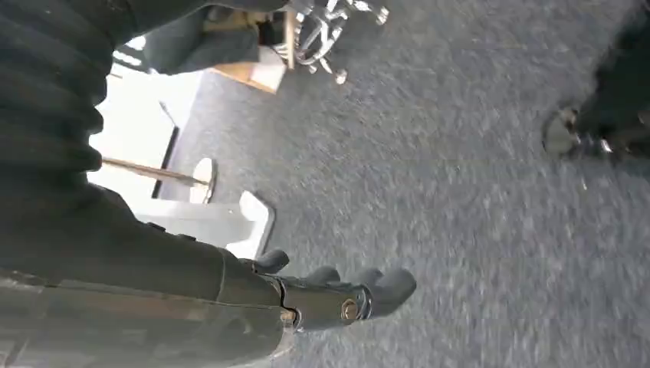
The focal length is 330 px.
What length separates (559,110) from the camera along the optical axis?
45.9 centimetres

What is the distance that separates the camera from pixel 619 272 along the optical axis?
14.95 inches

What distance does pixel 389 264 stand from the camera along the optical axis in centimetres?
66.1

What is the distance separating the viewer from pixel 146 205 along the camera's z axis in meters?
0.963

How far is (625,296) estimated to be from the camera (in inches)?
14.66

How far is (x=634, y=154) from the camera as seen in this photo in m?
0.382

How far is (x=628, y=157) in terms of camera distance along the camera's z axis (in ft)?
1.279

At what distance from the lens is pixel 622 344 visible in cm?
36.8
